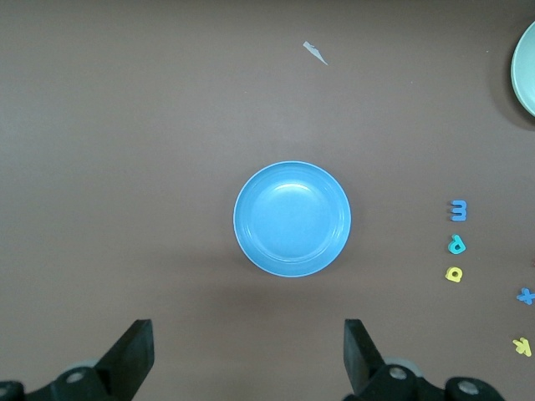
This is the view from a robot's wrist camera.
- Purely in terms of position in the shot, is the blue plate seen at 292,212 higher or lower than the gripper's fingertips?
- Higher.
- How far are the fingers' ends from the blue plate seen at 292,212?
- 0.404 metres.
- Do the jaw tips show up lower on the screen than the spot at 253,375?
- No.
